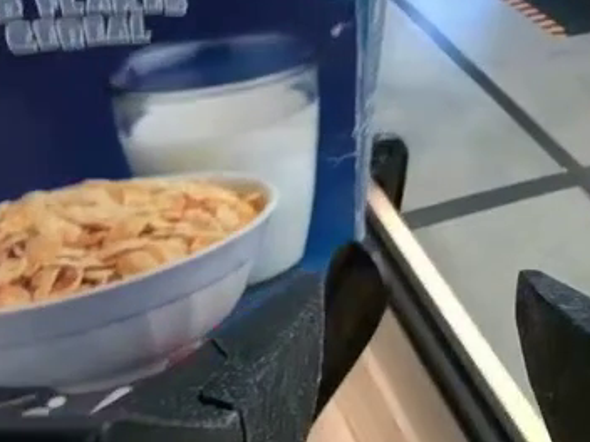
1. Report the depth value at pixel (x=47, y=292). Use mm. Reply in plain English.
Pixel (x=47, y=292) has a depth from the camera of 199 millimeters.
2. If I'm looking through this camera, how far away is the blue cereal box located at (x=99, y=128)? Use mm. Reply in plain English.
The distance between the lens and the blue cereal box located at (x=99, y=128) is 170 millimeters.
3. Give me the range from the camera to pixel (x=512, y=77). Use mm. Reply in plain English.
The estimated depth of pixel (x=512, y=77) from the camera is 2060 millimeters.
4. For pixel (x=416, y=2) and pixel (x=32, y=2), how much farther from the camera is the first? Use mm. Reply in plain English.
Along the depth axis, pixel (x=416, y=2) lies beyond pixel (x=32, y=2) by 2398 millimeters.
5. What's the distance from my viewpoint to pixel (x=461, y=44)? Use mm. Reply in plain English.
Pixel (x=461, y=44) appears at a camera distance of 2254 millimeters.
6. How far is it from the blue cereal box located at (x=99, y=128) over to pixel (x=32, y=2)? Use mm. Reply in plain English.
The segment joining the blue cereal box located at (x=99, y=128) and pixel (x=32, y=2) has a length of 38 millimeters.
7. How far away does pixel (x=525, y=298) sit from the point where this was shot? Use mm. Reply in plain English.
The camera sees pixel (x=525, y=298) at a depth of 96 millimeters.
